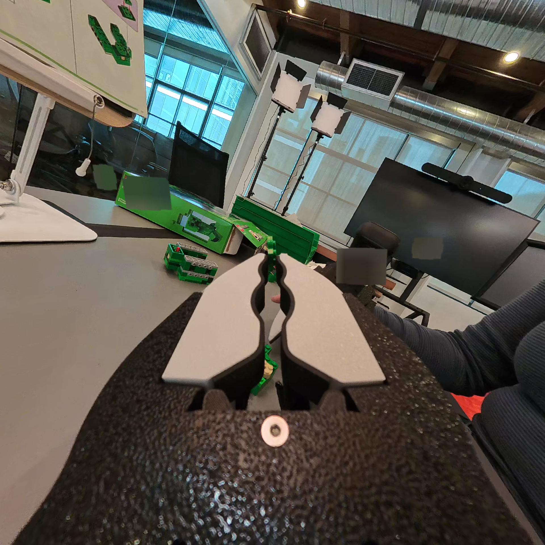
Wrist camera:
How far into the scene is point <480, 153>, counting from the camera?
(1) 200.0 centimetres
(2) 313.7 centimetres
2

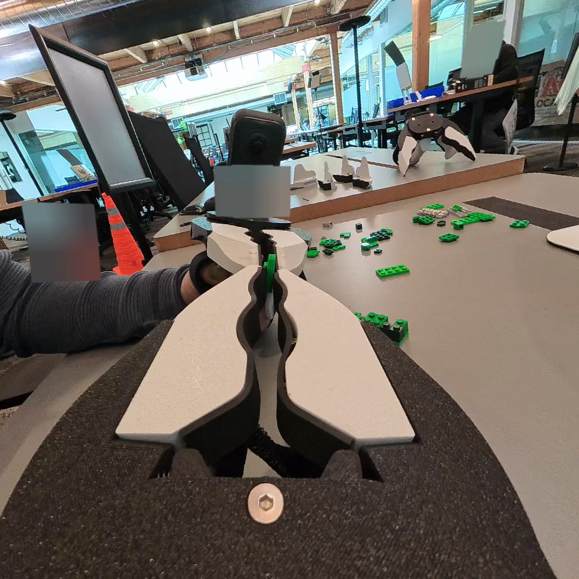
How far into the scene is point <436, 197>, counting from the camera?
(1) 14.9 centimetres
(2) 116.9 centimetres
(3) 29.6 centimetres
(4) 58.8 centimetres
4

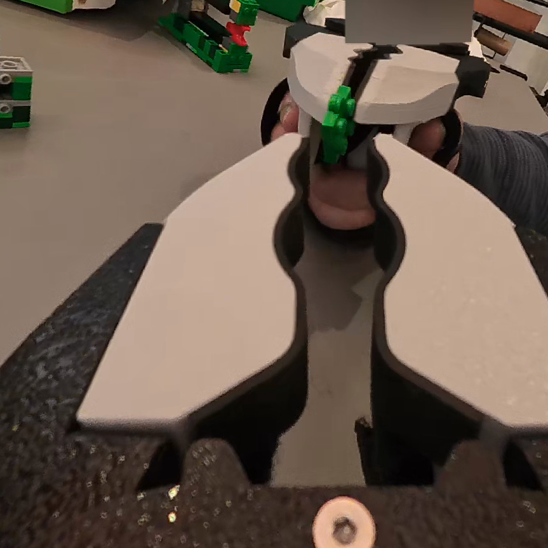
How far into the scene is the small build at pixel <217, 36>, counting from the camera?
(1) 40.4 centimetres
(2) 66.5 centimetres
1

